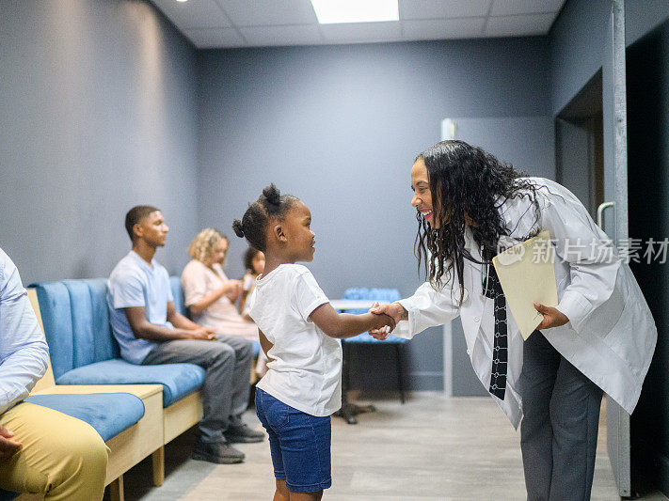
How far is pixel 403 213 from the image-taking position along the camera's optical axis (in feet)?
17.3

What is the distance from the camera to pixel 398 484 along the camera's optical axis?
2883 mm

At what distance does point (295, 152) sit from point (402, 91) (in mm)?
1014

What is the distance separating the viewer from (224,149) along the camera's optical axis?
5.47 metres

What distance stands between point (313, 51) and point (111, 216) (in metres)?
2.45

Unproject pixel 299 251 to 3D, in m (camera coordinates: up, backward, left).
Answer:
(0.00, -1.73, 0.09)

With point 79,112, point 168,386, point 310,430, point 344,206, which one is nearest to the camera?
point 310,430

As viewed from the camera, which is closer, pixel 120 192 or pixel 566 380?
pixel 566 380

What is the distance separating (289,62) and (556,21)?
213cm

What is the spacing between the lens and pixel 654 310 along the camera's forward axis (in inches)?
116

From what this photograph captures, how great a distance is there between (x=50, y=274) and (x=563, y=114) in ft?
12.3

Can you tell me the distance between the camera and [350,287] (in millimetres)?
5298

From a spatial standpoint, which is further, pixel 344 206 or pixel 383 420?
pixel 344 206

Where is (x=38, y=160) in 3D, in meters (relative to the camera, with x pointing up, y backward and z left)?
(0.43, -3.03, 1.40)

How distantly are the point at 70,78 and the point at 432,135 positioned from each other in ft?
9.59

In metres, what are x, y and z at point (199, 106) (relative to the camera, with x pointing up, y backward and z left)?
(1.23, -5.50, 1.16)

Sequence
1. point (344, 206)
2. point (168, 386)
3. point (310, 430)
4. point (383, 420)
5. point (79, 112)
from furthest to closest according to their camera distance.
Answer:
point (344, 206) > point (383, 420) > point (79, 112) > point (168, 386) > point (310, 430)

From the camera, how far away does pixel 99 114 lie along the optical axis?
3667 mm

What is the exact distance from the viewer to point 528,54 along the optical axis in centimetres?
523

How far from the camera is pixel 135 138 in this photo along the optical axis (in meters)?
4.18

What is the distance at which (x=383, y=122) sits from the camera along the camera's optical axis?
17.5ft

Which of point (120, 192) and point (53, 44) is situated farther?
point (120, 192)

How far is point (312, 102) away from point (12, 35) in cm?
286
